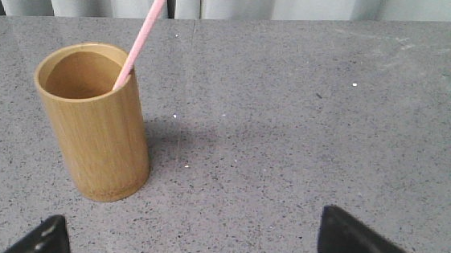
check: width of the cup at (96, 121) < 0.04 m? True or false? false
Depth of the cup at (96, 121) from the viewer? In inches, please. Approximately 12.0 in.
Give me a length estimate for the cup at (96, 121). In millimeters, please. It's 147 mm long.
